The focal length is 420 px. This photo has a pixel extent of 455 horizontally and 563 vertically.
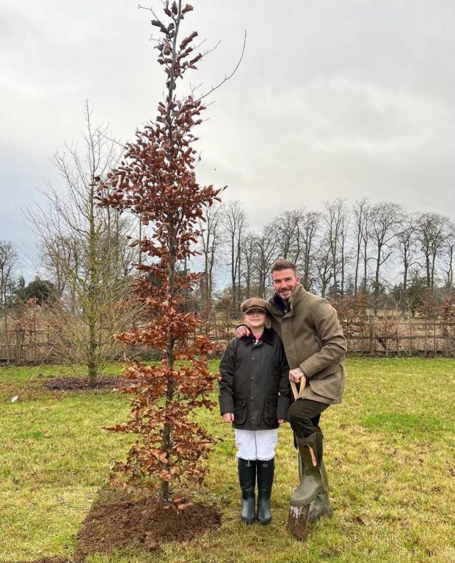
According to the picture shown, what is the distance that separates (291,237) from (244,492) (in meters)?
38.6

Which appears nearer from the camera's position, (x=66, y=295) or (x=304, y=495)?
(x=304, y=495)

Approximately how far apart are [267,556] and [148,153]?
335 centimetres

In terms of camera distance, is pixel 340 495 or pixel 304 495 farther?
pixel 340 495

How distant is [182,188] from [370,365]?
14.7 m

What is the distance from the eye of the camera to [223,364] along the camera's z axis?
12.5 ft

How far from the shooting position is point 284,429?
23.5 feet

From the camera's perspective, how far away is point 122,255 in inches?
474

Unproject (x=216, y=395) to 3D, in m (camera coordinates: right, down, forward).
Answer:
(-0.28, 2.82, 10.45)

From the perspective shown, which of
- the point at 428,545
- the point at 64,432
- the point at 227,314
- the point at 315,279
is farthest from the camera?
the point at 315,279

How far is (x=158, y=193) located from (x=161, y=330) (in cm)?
116

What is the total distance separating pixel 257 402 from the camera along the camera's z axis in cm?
370

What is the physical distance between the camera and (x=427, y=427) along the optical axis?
716 cm

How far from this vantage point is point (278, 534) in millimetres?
3623

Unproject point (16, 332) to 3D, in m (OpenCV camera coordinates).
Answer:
(-8.59, 2.08, 17.25)

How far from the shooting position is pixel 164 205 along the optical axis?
11.9 ft

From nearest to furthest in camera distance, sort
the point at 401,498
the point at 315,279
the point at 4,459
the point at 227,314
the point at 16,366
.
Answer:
the point at 401,498, the point at 4,459, the point at 16,366, the point at 227,314, the point at 315,279

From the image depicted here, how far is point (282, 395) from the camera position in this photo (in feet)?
12.3

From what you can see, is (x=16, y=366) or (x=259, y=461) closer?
(x=259, y=461)

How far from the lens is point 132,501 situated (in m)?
4.20

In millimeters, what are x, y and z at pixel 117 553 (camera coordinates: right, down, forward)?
(-868, 2156, 3350)

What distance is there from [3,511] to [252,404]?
8.92ft

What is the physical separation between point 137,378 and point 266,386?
1113mm
